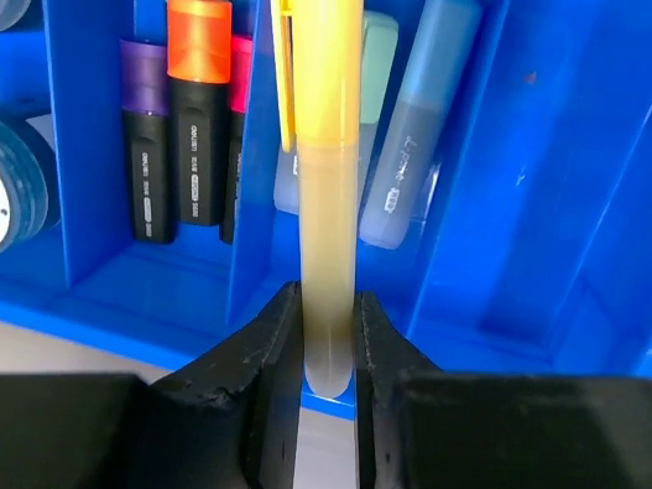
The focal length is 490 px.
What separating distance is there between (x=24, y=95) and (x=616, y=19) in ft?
0.93

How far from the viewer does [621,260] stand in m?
0.20

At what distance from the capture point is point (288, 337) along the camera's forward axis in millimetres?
102

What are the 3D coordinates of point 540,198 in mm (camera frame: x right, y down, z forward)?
(104, -22, 230)

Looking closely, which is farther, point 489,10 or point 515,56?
point 515,56

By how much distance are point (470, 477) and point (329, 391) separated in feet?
0.37

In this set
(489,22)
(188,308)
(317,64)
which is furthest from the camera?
(188,308)

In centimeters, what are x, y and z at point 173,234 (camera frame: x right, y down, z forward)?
(-8.5, -0.5, 27.5)

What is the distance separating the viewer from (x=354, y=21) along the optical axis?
0.305 feet

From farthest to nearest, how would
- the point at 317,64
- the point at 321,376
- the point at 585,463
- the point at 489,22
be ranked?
the point at 489,22 → the point at 321,376 → the point at 317,64 → the point at 585,463

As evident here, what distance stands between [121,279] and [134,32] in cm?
12.1

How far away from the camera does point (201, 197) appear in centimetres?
24.0

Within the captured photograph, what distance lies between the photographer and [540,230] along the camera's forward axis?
0.24m

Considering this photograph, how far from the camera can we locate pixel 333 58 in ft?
0.31

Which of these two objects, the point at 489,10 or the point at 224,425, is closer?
the point at 224,425

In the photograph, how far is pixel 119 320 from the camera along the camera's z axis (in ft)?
0.74

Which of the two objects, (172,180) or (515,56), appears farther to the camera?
(172,180)

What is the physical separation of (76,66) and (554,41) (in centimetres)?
20.3

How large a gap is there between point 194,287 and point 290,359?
0.576 ft

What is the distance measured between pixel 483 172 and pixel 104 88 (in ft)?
0.60

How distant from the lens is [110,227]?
0.26 m

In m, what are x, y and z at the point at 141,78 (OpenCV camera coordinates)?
(-0.086, -0.078, 0.231)

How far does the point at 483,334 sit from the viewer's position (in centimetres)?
26.2
